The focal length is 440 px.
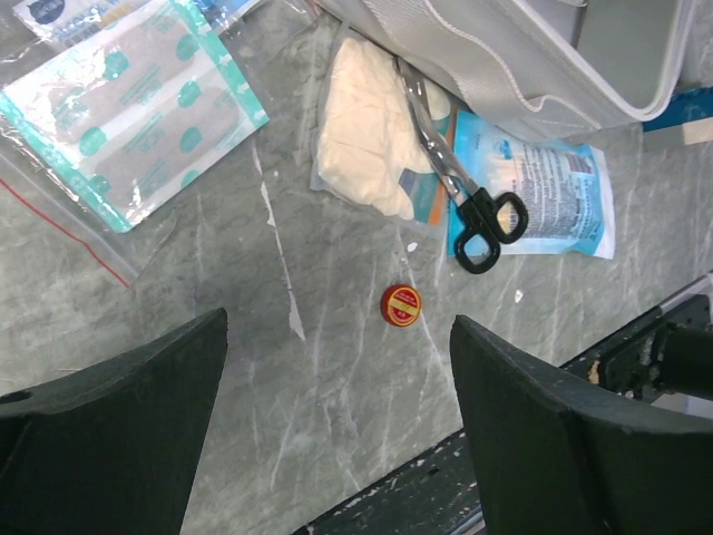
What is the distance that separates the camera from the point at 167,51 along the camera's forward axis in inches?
7.15

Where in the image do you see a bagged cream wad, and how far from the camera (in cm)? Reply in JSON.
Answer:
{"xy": [362, 139], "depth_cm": 24.0}

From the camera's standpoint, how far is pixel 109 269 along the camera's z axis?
18.7 cm

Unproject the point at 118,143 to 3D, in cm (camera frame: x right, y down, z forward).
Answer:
(-9.8, -5.3, 17.9)

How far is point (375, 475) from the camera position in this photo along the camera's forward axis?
0.269 m

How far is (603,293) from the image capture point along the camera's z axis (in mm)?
382

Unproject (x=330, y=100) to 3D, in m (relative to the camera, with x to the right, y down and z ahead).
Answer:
(-0.013, -0.090, 0.231)

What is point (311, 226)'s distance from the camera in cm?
23.9

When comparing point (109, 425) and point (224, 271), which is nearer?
point (109, 425)

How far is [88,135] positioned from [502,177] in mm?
245

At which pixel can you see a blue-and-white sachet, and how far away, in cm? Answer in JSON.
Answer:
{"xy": [552, 201], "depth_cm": 31.6}

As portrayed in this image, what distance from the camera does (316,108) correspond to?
238mm

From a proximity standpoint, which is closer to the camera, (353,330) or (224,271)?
(224,271)

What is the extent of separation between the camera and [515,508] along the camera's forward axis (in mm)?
88

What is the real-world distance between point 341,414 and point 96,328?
13.7cm

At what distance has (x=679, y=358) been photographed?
0.390 meters

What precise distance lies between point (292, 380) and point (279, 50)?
17.4 cm

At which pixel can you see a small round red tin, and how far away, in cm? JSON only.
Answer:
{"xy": [401, 303], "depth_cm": 26.3}

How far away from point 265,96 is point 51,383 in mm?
177

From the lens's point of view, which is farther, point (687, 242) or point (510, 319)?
point (687, 242)
